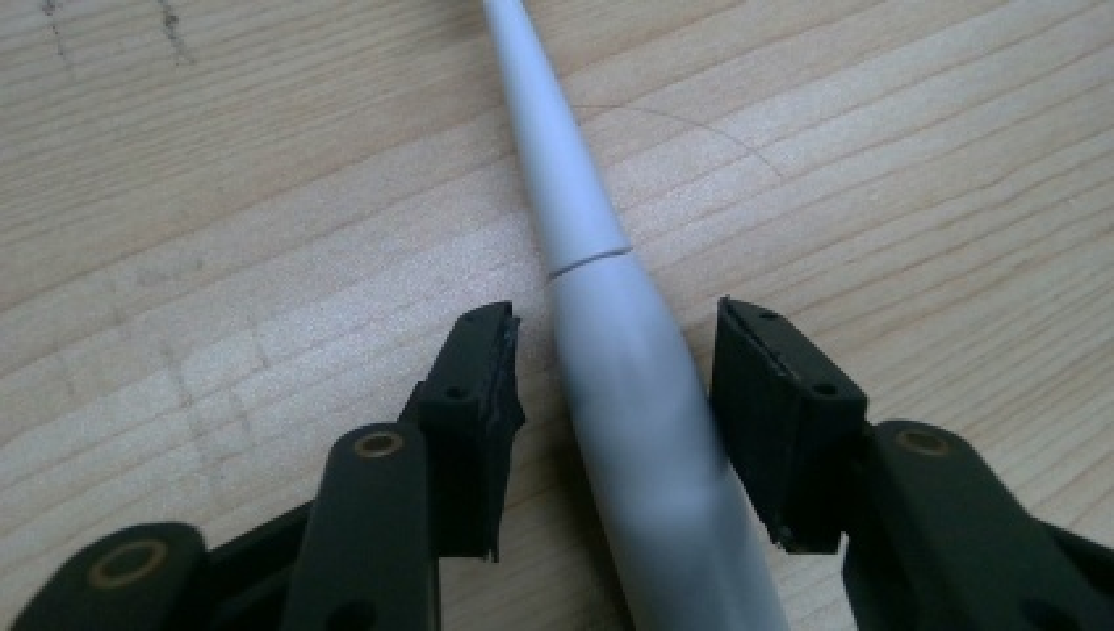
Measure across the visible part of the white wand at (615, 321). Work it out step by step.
Actual size ~ 2.0 cm
Edge pixels: (554, 342), (666, 305)
Size in the image = sqrt((666 - 554)**2 + (342 - 305)**2) = 118 px
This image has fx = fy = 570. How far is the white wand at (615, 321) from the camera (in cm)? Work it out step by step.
Depth = focal length * actual size / size in the image = 570 * 2.0 / 118 = 9.7 cm
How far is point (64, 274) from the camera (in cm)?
10.8
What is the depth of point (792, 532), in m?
0.073
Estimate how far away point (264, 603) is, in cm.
6.1
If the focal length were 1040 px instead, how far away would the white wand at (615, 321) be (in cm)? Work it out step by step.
Depth = focal length * actual size / size in the image = 1040 * 2.0 / 118 = 17.6 cm
